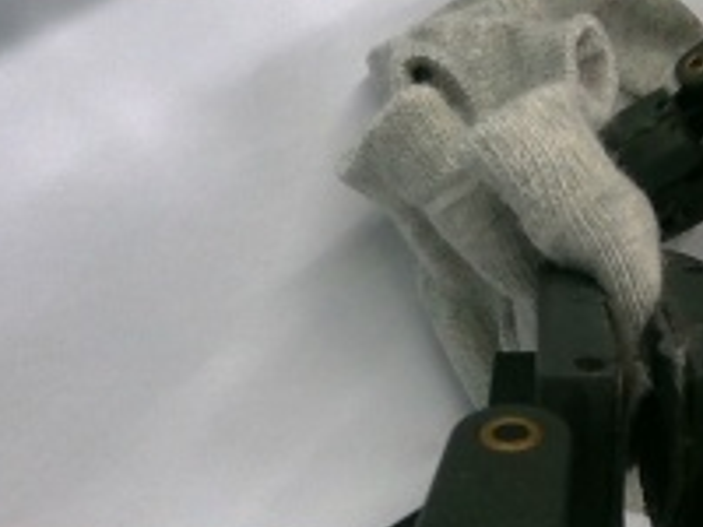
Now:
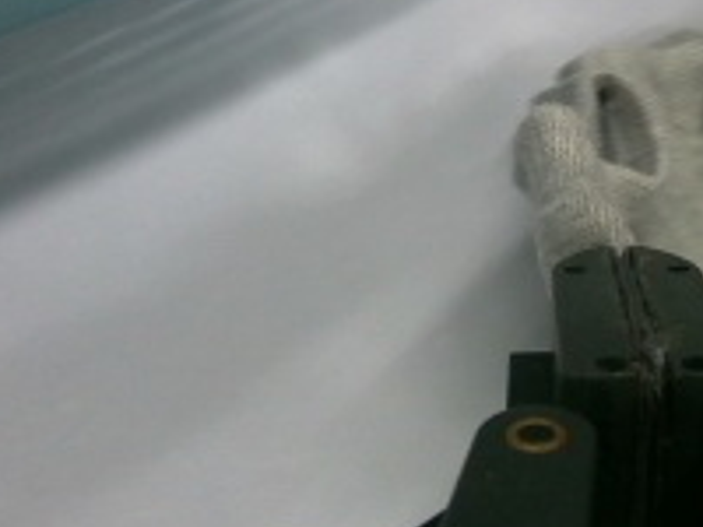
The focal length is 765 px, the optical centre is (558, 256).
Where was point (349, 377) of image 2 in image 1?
[100, 415]
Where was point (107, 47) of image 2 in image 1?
out of view
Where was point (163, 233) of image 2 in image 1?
out of view
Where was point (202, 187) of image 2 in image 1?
out of view
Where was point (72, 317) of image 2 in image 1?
out of view
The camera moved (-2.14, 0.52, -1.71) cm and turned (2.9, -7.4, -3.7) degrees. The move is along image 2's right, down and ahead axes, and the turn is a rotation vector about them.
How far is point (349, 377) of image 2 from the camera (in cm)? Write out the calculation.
Match in image 1: (100, 415)
Lens distortion: small
Without the rotation = (100, 415) rotated by (-2.9, 7.4, 3.7) degrees = (212, 419)
Parallax in x = 212 - 349 = -137 px
Pixels from centre = 212 - 558 = -346 px
Depth = (focal length * move right - pixels from centre * move ahead) / parallax = (765 * (-2.14) - (-346) * (-1.71)) / (-137) = (-1637.1 - 591.66) / (-137) = -2228.76 / (-137) = 16.3 cm
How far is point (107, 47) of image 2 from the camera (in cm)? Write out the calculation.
Match in image 1: out of view, so can't triangulate
Estimated depth: about 15.8 cm
